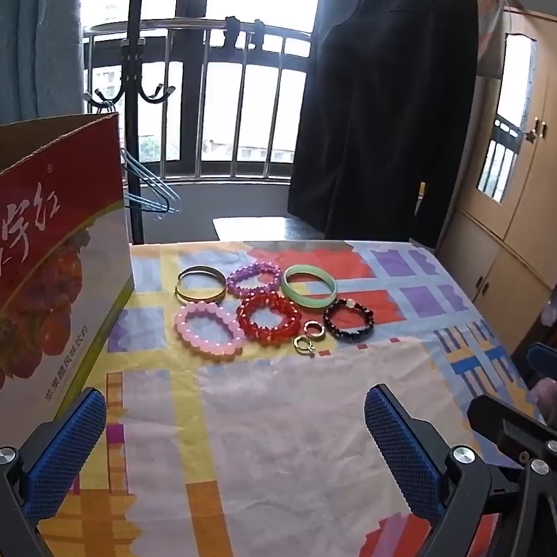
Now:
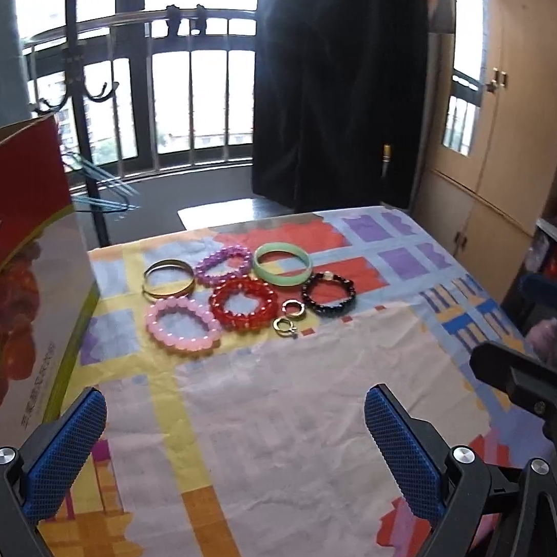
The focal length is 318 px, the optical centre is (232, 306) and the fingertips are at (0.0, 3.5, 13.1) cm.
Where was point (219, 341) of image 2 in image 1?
[242, 350]
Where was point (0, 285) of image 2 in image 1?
[49, 265]
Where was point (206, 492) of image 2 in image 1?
[210, 486]
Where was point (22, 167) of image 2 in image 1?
[85, 159]
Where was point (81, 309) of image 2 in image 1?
[115, 300]
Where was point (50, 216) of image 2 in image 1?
[102, 209]
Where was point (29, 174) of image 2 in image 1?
[90, 167]
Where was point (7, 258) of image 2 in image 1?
[60, 242]
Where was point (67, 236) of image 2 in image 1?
[113, 231]
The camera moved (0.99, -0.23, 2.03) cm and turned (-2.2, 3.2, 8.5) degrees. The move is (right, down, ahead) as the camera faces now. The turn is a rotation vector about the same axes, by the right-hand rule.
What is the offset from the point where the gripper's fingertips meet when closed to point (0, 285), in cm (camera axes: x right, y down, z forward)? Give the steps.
Same point in image 1: (49, 265)
Lens distortion: too large to triangulate
Depth by eye ≈ 16.6 cm
Right of the camera ≈ -15.1 cm
Down from the camera ≈ -1.4 cm
Offset = (right, down, depth) − fingertips = (-15.1, -1.4, 16.6) − (0.0, 3.5, 13.1) = (-15.1, -4.9, 3.5) cm
Between the fingers? no
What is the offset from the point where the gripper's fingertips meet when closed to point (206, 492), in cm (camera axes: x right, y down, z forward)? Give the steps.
Same point in image 1: (210, 486)
Lens distortion: significant, but it mostly cancels in the depth
Without the rotation = (210, 486) rotated by (2.2, -3.2, -8.5) degrees = (218, 473)
Shift in y = 473 − 492 = -19 px
Pixels from centre = 473 − 306 = 167 px
Depth = (focal length × move down − pixels from centre × move ahead) / shift = (318 × (-0.23) − 167 × 2.03) / (-19) = (-73.14 − 339.01) / (-19) = -412.15 / (-19) = 21.7 cm
Right of the camera ≈ -2.0 cm
Down from the camera ≈ 14.5 cm
Offset = (right, down, depth) − fingertips = (-2.0, 14.5, 21.7) − (0.0, 3.5, 13.1) = (-2.0, 11.0, 8.6) cm
Between the fingers? no
